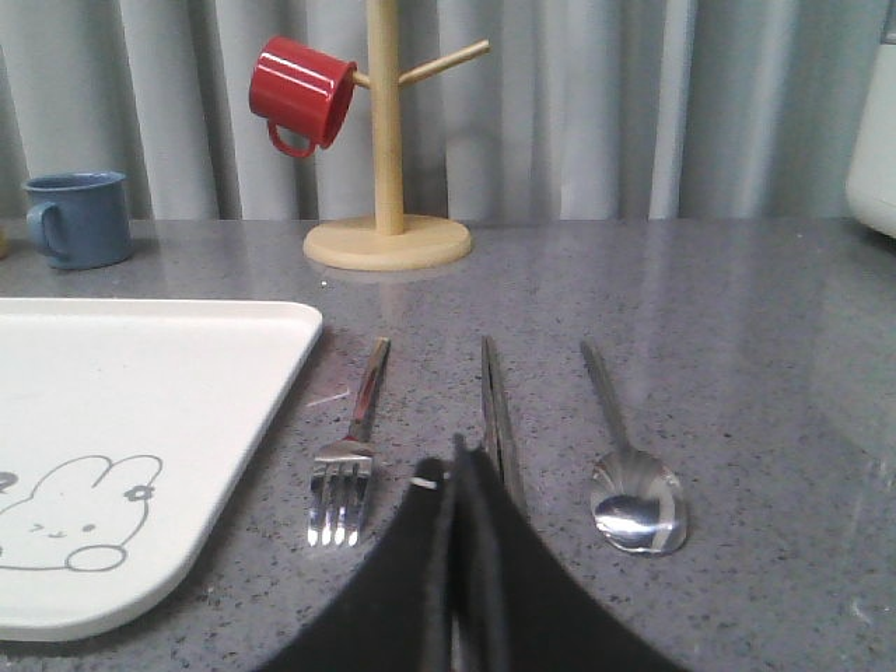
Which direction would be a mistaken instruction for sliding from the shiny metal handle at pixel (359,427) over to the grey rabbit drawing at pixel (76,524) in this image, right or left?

Right

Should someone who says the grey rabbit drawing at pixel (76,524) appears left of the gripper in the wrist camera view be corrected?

No

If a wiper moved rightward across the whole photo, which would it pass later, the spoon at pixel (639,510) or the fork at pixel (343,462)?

The spoon

